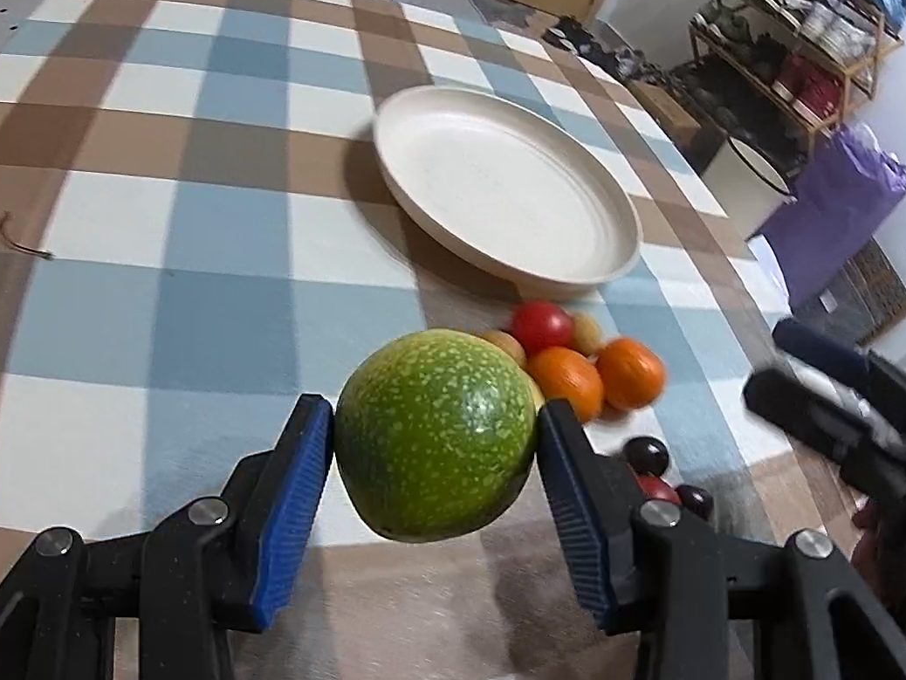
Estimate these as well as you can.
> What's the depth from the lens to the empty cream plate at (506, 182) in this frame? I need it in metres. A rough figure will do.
0.38 metres
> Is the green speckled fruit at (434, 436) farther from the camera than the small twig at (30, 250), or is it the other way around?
The small twig
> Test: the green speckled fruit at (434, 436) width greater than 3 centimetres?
Yes
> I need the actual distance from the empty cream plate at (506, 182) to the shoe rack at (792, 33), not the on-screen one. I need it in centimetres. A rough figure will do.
151 centimetres
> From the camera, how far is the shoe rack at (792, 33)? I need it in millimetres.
1257 millimetres
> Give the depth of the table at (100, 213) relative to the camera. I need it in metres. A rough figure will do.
0.24 metres
